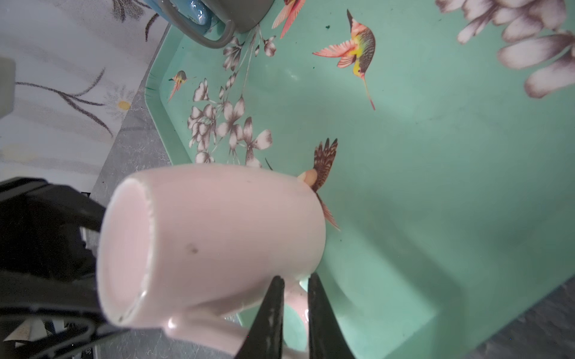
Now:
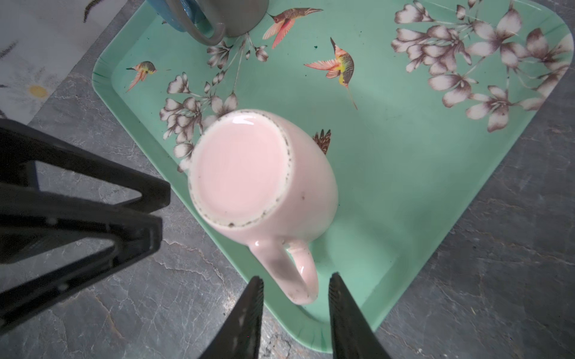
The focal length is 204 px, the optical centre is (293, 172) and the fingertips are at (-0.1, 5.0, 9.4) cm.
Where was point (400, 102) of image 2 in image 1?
[443, 94]
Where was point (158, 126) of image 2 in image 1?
[186, 134]
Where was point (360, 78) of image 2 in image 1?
[383, 63]
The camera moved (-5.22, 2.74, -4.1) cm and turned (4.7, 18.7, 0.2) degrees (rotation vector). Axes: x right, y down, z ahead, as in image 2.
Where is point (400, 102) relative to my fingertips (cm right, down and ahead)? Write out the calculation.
In image 1: (443, 94)
Lens distortion: small
Corrected for the turn = (443, 94) rotated by (-4.7, -18.7, -0.2) degrees = (355, 123)
Parallax in x = 355 - 400 = -45 px
Pixels from centre = 355 - 293 = 62 px
Depth = (focal length * move right - pixels from centre * move ahead) / parallax = (204 * (-5.22) - 62 * (-4.1)) / (-45) = (-1064.88 - (-254.2)) / (-45) = -810.68 / (-45) = 18.0 cm
Right of the camera: about 9.4 cm
Down from the camera: about -5.7 cm
From the fingertips = (right, down, depth) - fingertips = (9.4, -5.7, 18.0) - (-0.1, 5.0, 9.4) = (9.5, -10.7, 8.6) cm
Would the fingertips close on that exact spot? no
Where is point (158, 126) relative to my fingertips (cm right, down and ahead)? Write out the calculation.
In image 1: (186, 134)
Lens distortion: small
Corrected for the turn = (186, 134) rotated by (-4.7, -18.7, -0.2) degrees = (81, 144)
Parallax in x = 81 - 158 = -77 px
Pixels from centre = 81 - 293 = -212 px
Depth = (focal length * move right - pixels from centre * move ahead) / parallax = (204 * (-5.22) - (-212) * (-4.1)) / (-77) = (-1064.88 - 869.2) / (-77) = -1934.08 / (-77) = 25.1 cm
Right of the camera: about -16.7 cm
Down from the camera: about -5.3 cm
From the fingertips = (right, down, depth) - fingertips = (-16.7, -5.3, 25.1) - (-0.1, 5.0, 9.4) = (-16.6, -10.3, 15.7) cm
Would the fingertips close on that exact spot? no
